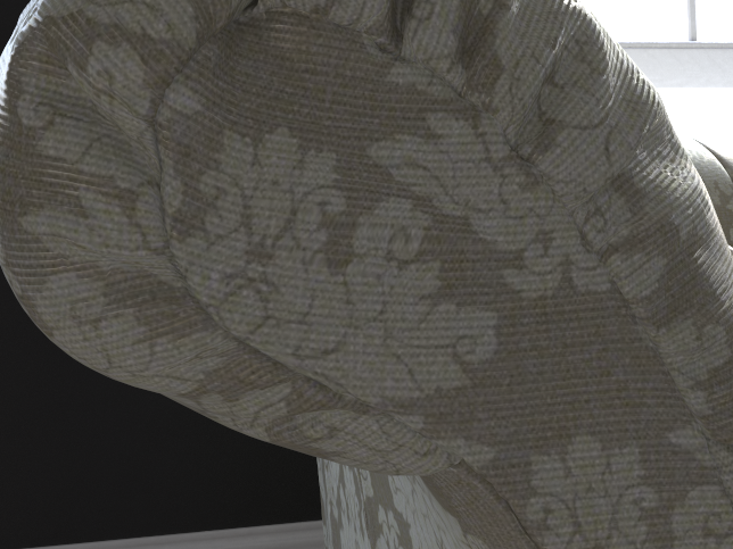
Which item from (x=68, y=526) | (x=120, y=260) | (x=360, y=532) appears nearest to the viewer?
(x=120, y=260)

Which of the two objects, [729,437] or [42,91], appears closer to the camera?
[42,91]

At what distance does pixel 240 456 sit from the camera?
1995mm

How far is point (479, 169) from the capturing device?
37 centimetres

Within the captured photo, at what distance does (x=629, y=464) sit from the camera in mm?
380

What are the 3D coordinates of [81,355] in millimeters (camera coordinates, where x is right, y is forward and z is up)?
(-102, 360, -29)

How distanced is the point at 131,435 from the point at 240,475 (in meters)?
0.23

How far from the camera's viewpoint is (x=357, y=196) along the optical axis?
1.19 feet

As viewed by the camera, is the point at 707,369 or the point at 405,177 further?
the point at 707,369

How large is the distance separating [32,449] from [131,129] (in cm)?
171

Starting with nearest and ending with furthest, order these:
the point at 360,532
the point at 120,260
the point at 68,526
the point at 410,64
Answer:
the point at 120,260 < the point at 410,64 < the point at 360,532 < the point at 68,526

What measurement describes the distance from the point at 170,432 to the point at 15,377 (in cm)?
31

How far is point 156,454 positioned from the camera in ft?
6.43

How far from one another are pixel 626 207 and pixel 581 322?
0.16 ft

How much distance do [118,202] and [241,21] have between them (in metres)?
0.08

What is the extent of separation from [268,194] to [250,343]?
5 centimetres

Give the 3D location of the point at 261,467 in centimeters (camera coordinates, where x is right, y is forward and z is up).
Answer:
(-21, 200, -39)

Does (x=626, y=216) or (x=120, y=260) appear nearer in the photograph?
(x=120, y=260)

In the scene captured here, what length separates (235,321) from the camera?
0.35 m

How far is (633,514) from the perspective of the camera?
1.24ft

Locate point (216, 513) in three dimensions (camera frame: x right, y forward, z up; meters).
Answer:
(-0.30, 1.98, -0.47)

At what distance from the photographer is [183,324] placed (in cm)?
35

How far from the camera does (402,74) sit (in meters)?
0.36
